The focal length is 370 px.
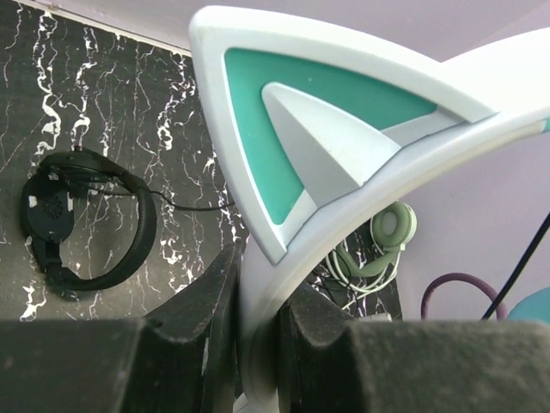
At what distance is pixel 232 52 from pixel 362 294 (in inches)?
30.00

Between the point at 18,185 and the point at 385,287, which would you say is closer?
the point at 18,185

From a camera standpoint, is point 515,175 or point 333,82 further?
point 515,175

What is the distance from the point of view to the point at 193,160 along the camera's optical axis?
2.097 feet

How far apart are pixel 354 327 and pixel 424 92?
0.165ft

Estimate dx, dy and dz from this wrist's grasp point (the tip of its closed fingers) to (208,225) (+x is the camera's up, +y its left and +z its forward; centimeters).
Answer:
(-1.3, 10.4, 47.1)

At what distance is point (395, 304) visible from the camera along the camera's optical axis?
32.36 inches

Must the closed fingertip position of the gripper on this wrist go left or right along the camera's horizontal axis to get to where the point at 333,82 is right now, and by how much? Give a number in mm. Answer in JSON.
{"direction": "right", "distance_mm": 19}

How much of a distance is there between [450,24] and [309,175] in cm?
82.6

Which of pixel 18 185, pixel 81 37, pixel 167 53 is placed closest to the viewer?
pixel 18 185

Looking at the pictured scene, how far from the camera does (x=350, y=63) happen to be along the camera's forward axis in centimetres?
6.8

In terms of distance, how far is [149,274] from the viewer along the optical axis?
540 mm

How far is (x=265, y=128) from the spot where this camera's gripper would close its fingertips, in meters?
0.080

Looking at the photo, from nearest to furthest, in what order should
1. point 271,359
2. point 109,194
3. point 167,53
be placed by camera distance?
point 271,359 → point 109,194 → point 167,53

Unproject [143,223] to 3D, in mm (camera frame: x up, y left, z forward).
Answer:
(-19, 151, 421)

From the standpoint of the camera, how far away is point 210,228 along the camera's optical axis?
62.0 centimetres

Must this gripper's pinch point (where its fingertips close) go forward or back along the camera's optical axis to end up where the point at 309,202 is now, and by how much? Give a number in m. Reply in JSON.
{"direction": "back", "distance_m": 0.063}

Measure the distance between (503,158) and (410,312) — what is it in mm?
374

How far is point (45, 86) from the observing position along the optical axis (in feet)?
1.739

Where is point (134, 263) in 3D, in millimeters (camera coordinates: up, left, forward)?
(-66, 163, 424)

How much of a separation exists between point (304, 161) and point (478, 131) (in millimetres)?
33

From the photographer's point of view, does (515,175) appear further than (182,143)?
Yes

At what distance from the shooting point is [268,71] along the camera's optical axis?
72 mm

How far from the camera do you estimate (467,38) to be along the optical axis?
78.4 centimetres

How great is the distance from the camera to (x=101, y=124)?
563 mm

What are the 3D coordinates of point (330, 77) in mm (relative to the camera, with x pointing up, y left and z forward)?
(25, -10, 71)

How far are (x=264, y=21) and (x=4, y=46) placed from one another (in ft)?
2.033
